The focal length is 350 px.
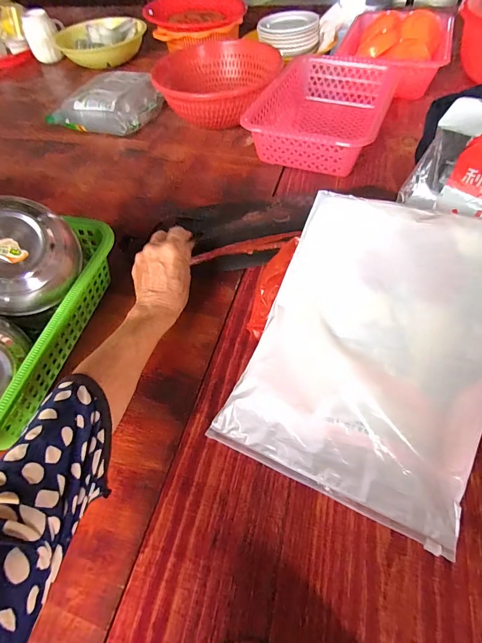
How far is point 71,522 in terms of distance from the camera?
0.784 ft

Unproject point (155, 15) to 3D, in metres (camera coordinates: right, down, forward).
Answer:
(-0.222, -0.797, 0.919)

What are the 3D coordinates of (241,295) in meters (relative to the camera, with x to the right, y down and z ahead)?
(0.001, -0.035, 0.464)

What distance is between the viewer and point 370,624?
27.4cm

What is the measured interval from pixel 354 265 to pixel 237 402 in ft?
0.636

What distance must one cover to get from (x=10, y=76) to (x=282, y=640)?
147.7 cm

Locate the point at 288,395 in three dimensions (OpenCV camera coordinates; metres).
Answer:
(0.047, 0.074, 0.352)

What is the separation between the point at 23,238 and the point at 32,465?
220 millimetres

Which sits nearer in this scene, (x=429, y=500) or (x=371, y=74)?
(x=429, y=500)

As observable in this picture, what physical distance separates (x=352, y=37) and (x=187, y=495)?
1.005m

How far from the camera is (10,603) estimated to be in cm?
18.0

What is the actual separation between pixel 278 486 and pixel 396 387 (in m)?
0.145

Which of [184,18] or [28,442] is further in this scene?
[184,18]

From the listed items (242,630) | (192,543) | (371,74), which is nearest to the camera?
(242,630)

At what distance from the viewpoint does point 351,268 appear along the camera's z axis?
15.22 inches

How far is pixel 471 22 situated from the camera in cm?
73.8

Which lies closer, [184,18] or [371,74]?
[371,74]

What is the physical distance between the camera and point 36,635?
0.282m

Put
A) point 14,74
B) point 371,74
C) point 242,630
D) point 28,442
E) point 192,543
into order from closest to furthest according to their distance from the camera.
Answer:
point 28,442
point 242,630
point 192,543
point 371,74
point 14,74

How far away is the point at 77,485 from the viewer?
24.9 centimetres

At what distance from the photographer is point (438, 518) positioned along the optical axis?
0.296 m

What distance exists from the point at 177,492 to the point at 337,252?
29.9 cm

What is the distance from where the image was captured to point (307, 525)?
0.313 metres
